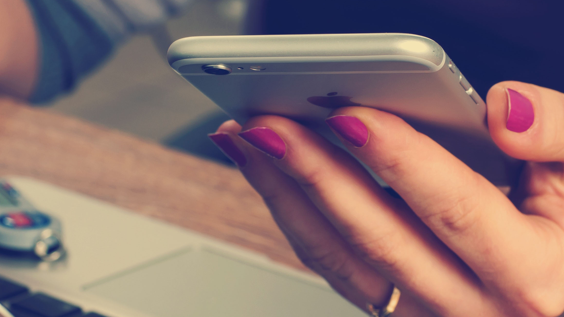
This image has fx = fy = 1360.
Q: how far is it the silver smartphone at (346,84) to the laptop trackpad at (251,306)
1: 0.07 metres
2: 0.13 metres
A: 2: 0.13 metres
Q: Tell me which of the laptop trackpad and the silver smartphone is more distant from the lens.
1: the laptop trackpad
2: the silver smartphone
A: 1: the laptop trackpad
